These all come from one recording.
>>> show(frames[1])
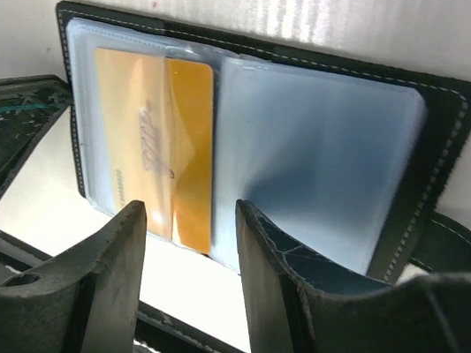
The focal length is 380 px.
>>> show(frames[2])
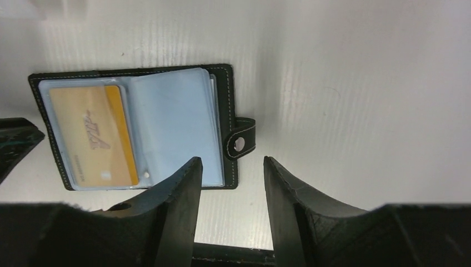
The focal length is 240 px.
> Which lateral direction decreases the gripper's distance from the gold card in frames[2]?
Left.
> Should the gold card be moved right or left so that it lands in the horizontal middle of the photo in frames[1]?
Right.
